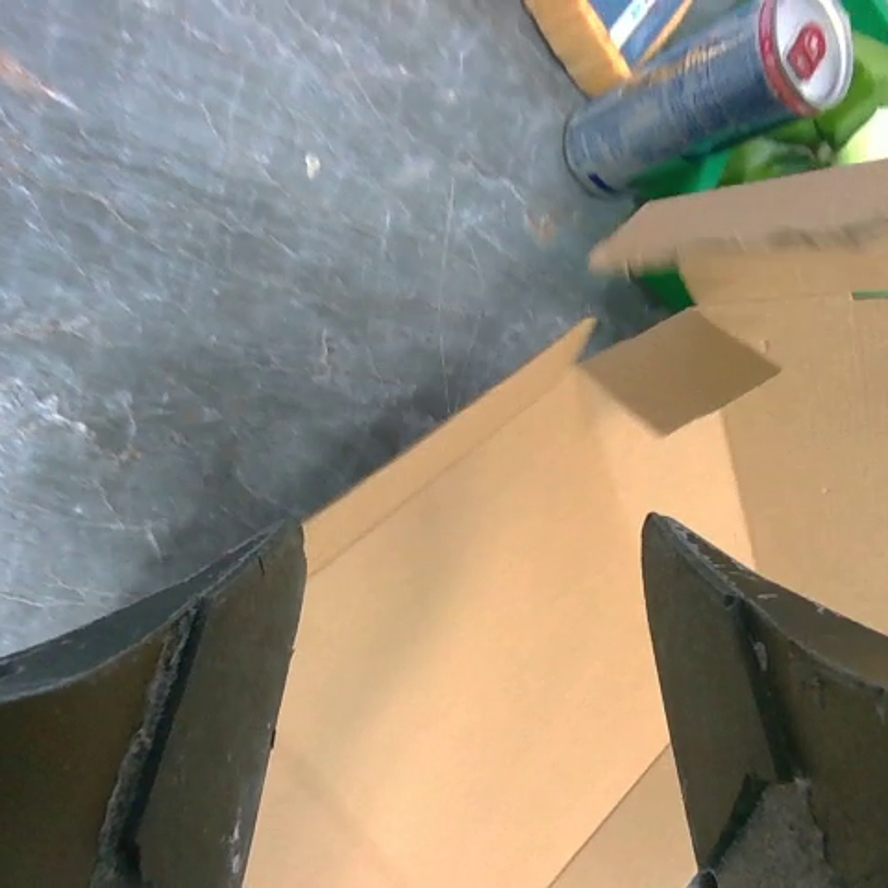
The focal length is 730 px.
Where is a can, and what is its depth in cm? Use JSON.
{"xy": [772, 63], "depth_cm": 28.5}
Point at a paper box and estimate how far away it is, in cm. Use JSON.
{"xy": [859, 443], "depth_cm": 31.0}
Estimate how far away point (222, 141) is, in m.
0.30
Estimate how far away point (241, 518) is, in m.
0.31
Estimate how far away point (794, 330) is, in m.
0.29
